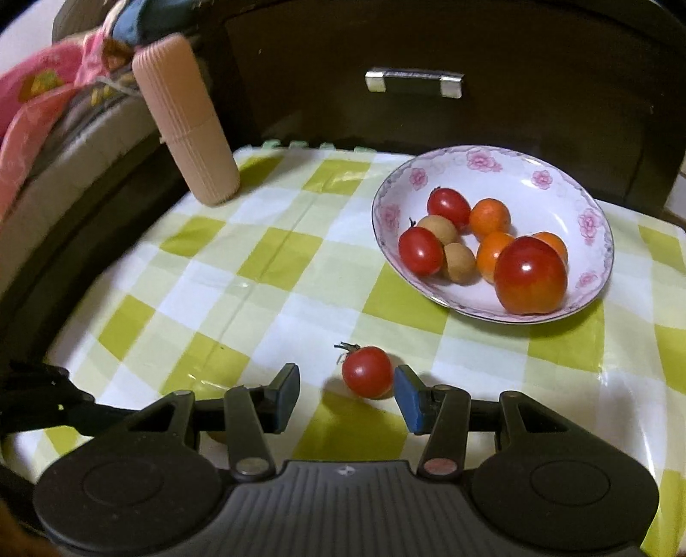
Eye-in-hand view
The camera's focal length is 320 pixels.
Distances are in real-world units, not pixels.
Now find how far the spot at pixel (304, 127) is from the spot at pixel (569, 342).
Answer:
354 mm
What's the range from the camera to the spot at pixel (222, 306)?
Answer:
233 mm
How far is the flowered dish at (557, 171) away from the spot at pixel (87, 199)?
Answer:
469 mm
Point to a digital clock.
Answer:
I don't see a digital clock.
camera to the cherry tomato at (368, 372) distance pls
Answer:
165 mm
